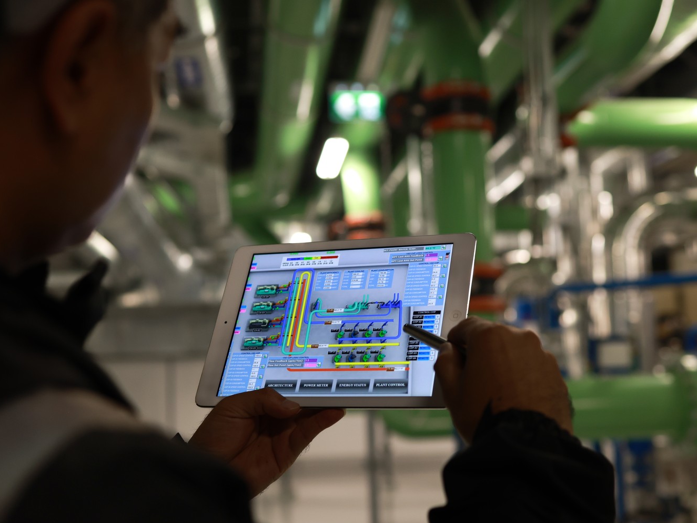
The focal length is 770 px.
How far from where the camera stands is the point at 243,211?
7144mm

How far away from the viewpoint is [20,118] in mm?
489

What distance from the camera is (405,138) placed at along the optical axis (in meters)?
5.79

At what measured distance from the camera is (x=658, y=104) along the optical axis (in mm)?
4654

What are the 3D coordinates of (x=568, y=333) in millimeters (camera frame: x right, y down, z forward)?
(1173, 383, 4031)

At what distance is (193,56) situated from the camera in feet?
10.9

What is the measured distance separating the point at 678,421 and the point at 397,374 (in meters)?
2.56

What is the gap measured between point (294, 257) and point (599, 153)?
19.7 feet

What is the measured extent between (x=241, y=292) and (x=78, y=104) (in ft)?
1.77

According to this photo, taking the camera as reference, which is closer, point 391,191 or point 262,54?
point 262,54

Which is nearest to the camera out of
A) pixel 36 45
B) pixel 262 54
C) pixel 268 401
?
pixel 36 45

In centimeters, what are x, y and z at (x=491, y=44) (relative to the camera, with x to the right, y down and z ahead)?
(77, -117, 409)

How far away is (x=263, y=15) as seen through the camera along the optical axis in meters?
4.35

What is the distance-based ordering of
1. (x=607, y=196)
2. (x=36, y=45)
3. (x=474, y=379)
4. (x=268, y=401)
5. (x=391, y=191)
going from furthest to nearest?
1. (x=607, y=196)
2. (x=391, y=191)
3. (x=268, y=401)
4. (x=474, y=379)
5. (x=36, y=45)

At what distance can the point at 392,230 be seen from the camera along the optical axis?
5941mm

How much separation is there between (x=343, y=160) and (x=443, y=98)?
181 cm

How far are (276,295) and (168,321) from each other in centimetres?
774

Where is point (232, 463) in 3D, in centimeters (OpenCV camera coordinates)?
(-13, 24, 91)

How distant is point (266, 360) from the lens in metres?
0.97

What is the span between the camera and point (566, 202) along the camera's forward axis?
385 centimetres

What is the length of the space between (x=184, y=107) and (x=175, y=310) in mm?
4856

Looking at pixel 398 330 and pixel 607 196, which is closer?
pixel 398 330

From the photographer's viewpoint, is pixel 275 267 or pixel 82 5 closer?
pixel 82 5
